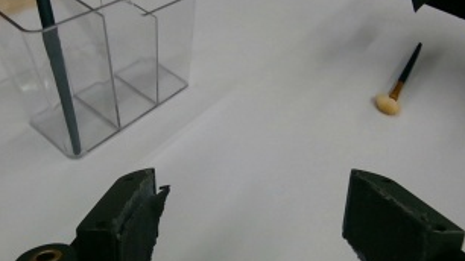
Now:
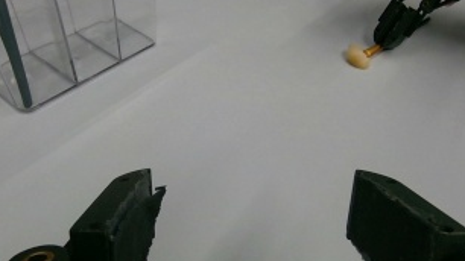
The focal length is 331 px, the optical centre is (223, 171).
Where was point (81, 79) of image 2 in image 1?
[123, 124]
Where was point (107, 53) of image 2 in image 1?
[144, 97]
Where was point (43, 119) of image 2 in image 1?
[90, 164]
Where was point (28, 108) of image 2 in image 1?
[77, 154]
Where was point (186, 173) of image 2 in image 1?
[223, 223]
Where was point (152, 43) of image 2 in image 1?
[185, 85]
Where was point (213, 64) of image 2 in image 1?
[245, 108]
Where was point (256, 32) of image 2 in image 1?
[284, 73]
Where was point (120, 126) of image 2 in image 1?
[161, 173]
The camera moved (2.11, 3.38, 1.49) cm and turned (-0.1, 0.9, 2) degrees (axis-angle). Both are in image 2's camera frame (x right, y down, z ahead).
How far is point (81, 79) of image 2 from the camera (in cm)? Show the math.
In image 1: (123, 124)
Lens distortion: small
Corrected for the turn = (123, 124) rotated by (0.1, -0.9, -2) degrees = (116, 127)
Shift in y = 127 − 79 = 48 px
Pixels from centre = 127 − 171 = -44 px
Depth = (focal length × move down − pixels from centre × move ahead) ÷ shift = (331 × 3.38 − (-44) × 1.49) ÷ 48 = (1118.78 − (-65.56)) ÷ 48 = 1184.34 ÷ 48 = 24.7 cm
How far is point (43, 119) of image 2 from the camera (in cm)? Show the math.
In image 1: (90, 164)
Lens distortion: small
Corrected for the turn = (90, 164) rotated by (0.1, -0.9, -2) degrees = (84, 168)
Shift in y = 168 − 119 = 49 px
Pixels from centre = 168 − 171 = -3 px
Depth = (focal length × move down − pixels from centre × move ahead) ÷ shift = (331 × 3.38 − (-3) × 1.49) ÷ 49 = (1118.78 − (-4.47)) ÷ 49 = 1123.25 ÷ 49 = 22.9 cm
